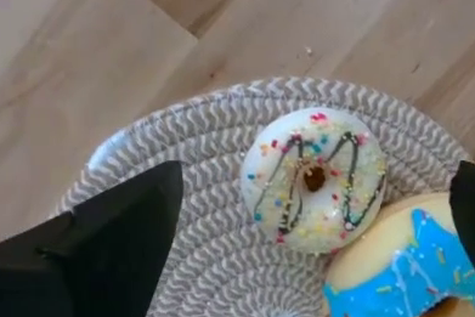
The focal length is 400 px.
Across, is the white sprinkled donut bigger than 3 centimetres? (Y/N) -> Y
